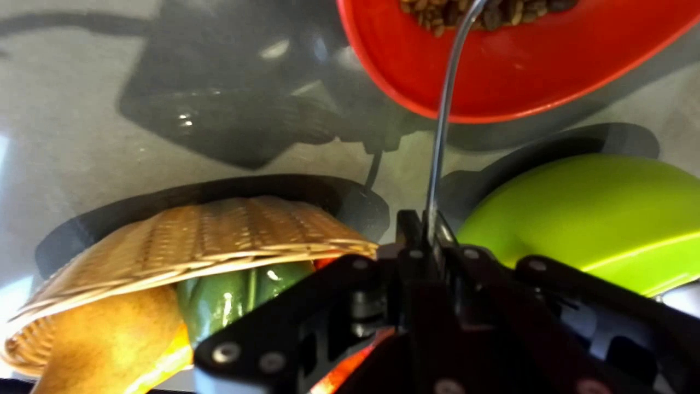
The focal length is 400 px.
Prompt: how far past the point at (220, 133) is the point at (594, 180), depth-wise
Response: about 4cm

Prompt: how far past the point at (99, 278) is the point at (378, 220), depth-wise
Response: about 13cm

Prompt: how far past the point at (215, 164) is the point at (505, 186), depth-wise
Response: about 6cm

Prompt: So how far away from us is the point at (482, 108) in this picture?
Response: about 16cm

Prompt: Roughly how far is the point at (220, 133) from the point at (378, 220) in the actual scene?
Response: about 14cm

